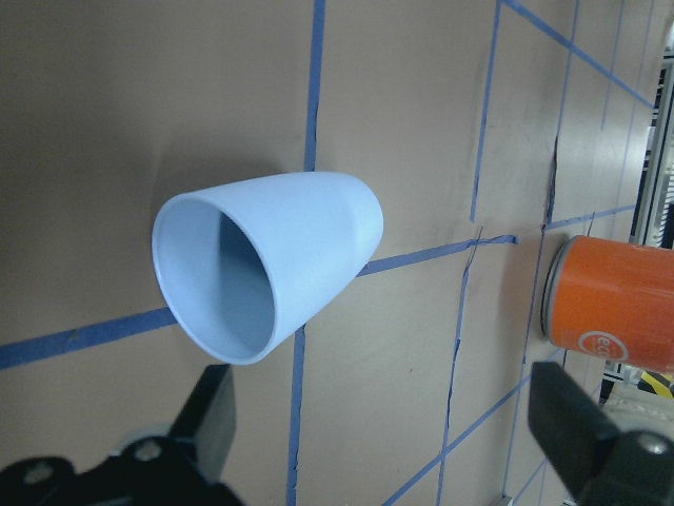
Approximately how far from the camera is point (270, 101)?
27.3 centimetres

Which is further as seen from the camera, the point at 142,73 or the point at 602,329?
the point at 602,329

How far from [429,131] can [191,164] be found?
0.743 feet

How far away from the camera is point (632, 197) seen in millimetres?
1146

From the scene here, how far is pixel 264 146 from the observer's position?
27.6 centimetres

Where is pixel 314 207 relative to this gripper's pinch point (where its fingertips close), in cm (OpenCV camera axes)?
(-2.6, -5.8, 6.2)

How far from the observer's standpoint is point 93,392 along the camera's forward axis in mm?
223

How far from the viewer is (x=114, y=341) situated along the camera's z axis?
0.744 ft

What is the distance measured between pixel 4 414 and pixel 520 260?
56.9cm

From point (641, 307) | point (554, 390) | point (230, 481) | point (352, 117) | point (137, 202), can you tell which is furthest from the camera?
point (641, 307)

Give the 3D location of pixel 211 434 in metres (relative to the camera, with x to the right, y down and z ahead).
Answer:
(-0.033, 0.045, 0.121)

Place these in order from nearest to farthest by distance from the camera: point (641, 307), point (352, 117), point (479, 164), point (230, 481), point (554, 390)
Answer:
point (554, 390) < point (230, 481) < point (352, 117) < point (479, 164) < point (641, 307)

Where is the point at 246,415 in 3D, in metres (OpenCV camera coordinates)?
(-0.061, 0.101, 0.302)

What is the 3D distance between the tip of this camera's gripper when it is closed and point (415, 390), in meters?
0.329

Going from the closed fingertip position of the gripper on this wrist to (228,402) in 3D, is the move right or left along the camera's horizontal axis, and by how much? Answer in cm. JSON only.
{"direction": "left", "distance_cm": 4.4}

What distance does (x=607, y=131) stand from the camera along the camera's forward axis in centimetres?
85.1

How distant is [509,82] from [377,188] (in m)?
0.242

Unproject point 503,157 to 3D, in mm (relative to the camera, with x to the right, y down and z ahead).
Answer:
(171, -101, 532)

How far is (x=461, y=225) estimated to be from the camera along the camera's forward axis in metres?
0.483

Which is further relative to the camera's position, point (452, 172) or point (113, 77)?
point (452, 172)

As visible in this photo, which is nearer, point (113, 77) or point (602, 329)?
point (113, 77)

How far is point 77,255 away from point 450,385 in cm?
42.1

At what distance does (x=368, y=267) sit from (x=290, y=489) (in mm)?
168

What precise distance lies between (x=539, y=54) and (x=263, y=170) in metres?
0.424

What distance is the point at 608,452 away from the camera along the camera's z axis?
104 millimetres

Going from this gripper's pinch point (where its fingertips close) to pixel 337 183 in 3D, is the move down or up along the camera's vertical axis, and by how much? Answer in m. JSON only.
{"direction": "up", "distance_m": 0.072}

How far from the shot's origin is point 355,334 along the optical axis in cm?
37.6
